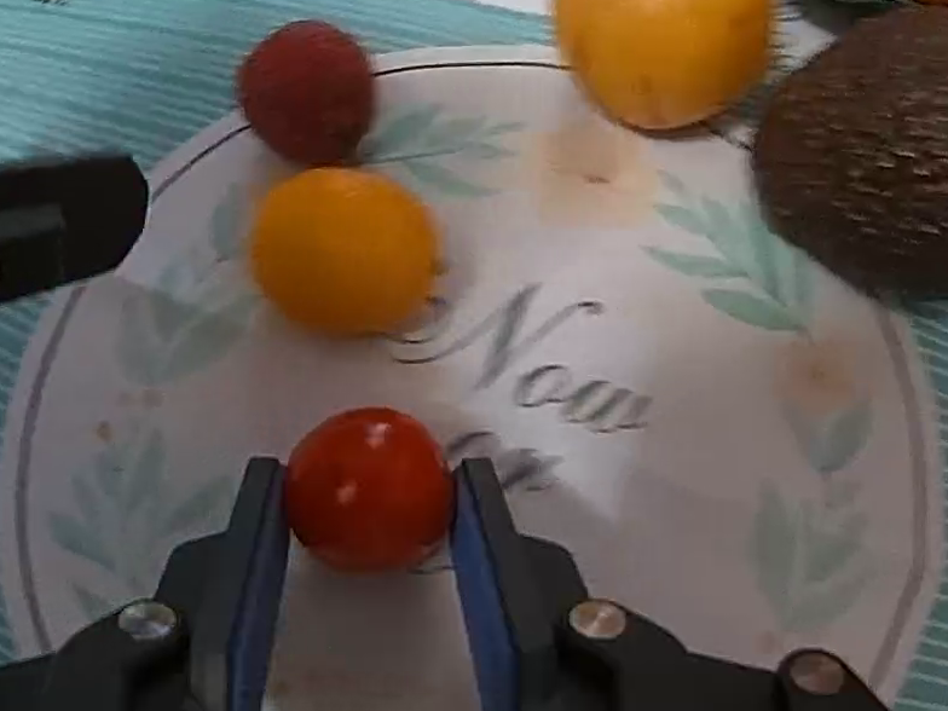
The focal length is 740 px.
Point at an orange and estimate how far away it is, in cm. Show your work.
Location: (341, 243)
Edges: (252, 236), (434, 267)
Apparent size = √((434 - 252)² + (267 - 236)²) = 185 px
Real size ≈ 3.5 cm
Depth = focal length × real size / apparent size = 740 × 3.5 / 185 = 14.0 cm
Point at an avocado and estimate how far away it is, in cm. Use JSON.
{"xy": [912, 156], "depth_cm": 10.5}
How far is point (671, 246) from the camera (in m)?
0.152
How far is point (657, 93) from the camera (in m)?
0.146
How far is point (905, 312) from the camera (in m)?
0.136
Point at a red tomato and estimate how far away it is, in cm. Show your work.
Location: (368, 489)
Edges: (285, 489), (451, 489)
Apparent size = 451 - 285 = 166 px
Real size ≈ 2.5 cm
Depth = focal length × real size / apparent size = 740 × 2.5 / 166 = 11.1 cm
